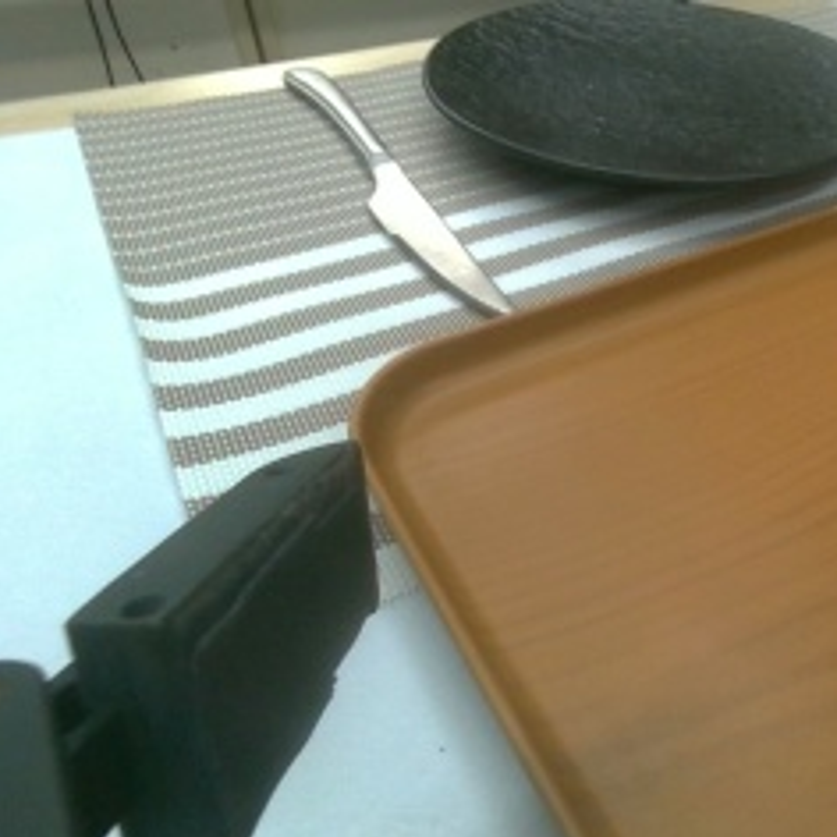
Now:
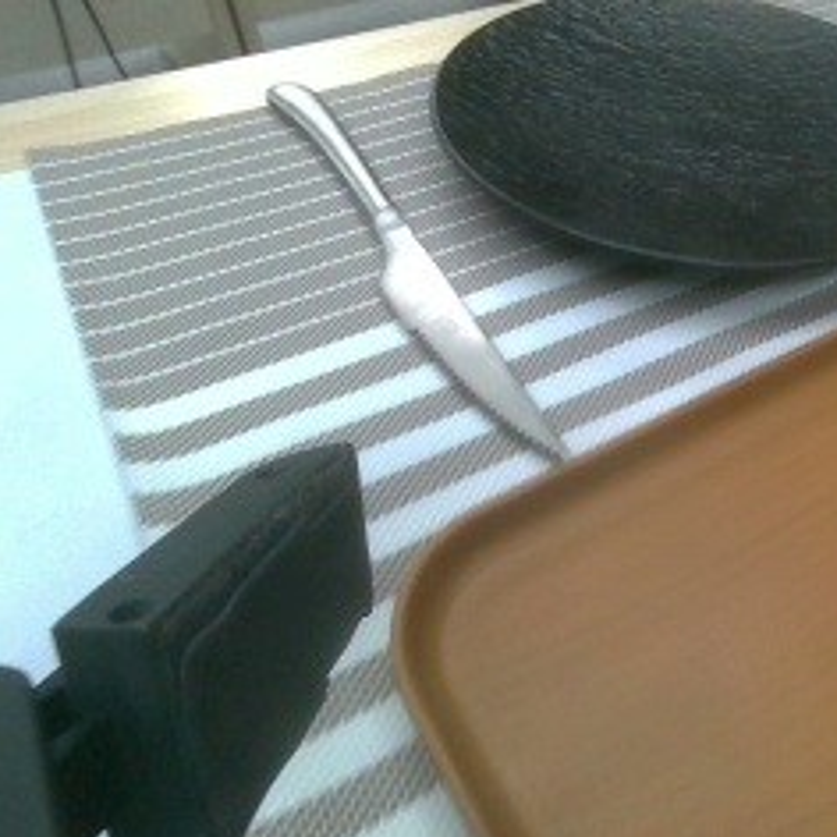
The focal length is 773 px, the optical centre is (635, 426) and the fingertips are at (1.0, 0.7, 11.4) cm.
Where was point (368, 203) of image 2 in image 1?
[364, 150]
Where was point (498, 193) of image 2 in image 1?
[474, 127]
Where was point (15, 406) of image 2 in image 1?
[50, 282]
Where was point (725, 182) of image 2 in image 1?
[681, 137]
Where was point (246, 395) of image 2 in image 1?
[246, 280]
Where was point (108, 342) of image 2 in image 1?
[132, 242]
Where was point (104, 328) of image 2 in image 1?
[129, 233]
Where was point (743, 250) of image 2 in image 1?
[689, 175]
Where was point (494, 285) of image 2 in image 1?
[471, 210]
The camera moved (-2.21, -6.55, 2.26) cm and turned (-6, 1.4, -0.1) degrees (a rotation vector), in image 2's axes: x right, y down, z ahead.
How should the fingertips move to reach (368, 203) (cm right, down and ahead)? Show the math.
Match in image 1: (364, 150)
Lens distortion: small
Corrected for the turn = (364, 150) rotated by (6, -1.4, 0.1) degrees = (330, 51)
Shift in y = 51 - 203 = -152 px
Pixels from centre = 51 - 426 = -375 px
Depth = (focal length × move down - pixels from centre × move ahead) / shift = (773 × (-6.55) - (-375) × 2.26) / (-152) = (-5063.15 - (-847.5)) / (-152) = -4215.65 / (-152) = 27.7 cm
Right of the camera = (x - centre x) × depth / focal length = (368 - 635) × 27.7 / 773 = -9.6 cm
Down from the camera = (y - centre y) × depth / focal length = (203 - 426) × 27.7 / 773 = -8.0 cm
From the fingertips = (right, down, depth) - fingertips = (-9.6, -8.0, 27.7) - (1.0, 0.7, 11.4) = (-10.6, -8.7, 16.3) cm
Between the fingers? no
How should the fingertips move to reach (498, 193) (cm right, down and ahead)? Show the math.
Match in image 1: (474, 127)
Lens distortion: small
Corrected for the turn = (474, 127) rotated by (6, -1.4, 0.1) degrees = (447, 27)
Shift in y = 27 - 193 = -166 px
Pixels from centre = 27 - 426 = -399 px
Depth = (focal length × move down - pixels from centre × move ahead) / shift = (773 × (-6.55) - (-399) × 2.26) / (-166) = (-5063.15 - (-901.74)) / (-166) = -4161.41 / (-166) = 25.1 cm
Right of the camera = (x - centre x) × depth / focal length = (498 - 635) × 25.1 / 773 = -4.4 cm
Down from the camera = (y - centre y) × depth / focal length = (193 - 426) × 25.1 / 773 = -7.6 cm
From the fingertips = (right, down, depth) - fingertips = (-4.4, -7.6, 25.1) - (1.0, 0.7, 11.4) = (-5.4, -8.3, 13.7) cm
Between the fingers? no
